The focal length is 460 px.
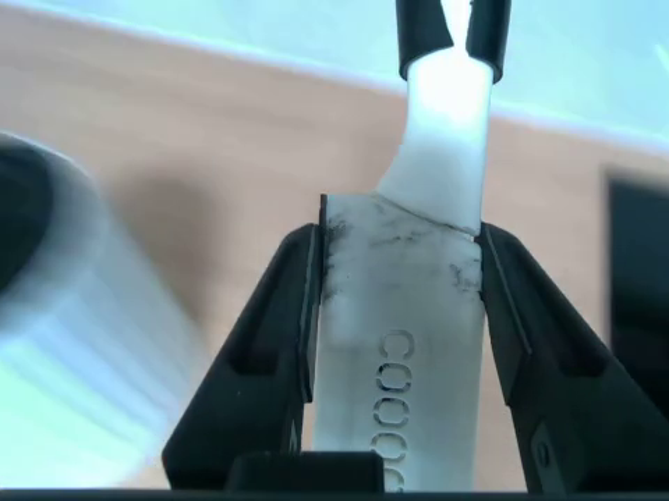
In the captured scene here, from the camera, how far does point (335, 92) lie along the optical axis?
2.079 feet

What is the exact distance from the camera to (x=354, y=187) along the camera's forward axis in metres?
0.522

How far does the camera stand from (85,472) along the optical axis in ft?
0.968

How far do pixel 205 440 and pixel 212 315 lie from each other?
37.2 cm

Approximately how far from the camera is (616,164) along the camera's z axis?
54.4 centimetres

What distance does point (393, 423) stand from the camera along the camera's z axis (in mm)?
114

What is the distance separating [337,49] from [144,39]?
1.057ft

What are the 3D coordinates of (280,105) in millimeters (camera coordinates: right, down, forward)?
(-72, -198, 622)

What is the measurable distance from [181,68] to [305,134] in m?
0.242

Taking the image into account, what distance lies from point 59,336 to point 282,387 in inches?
7.35

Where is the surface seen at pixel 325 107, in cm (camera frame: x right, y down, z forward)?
(-1.2, -19.3, 61.3)

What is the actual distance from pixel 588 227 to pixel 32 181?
19.67 inches

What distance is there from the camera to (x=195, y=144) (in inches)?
22.77

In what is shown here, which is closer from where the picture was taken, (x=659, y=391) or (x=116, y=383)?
(x=116, y=383)

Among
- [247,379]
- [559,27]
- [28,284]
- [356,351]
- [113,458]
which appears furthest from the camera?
[559,27]

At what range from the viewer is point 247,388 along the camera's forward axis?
79 millimetres

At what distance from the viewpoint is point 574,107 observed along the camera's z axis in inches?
21.77

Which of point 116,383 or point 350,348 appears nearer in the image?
point 350,348

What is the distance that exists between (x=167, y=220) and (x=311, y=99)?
0.262 m

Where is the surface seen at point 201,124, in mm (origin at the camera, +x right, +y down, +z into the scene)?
(-172, -164, 601)

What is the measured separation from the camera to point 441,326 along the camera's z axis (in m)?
0.113

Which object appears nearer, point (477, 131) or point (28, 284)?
point (477, 131)

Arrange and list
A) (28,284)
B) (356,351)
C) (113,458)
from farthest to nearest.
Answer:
(113,458) → (28,284) → (356,351)
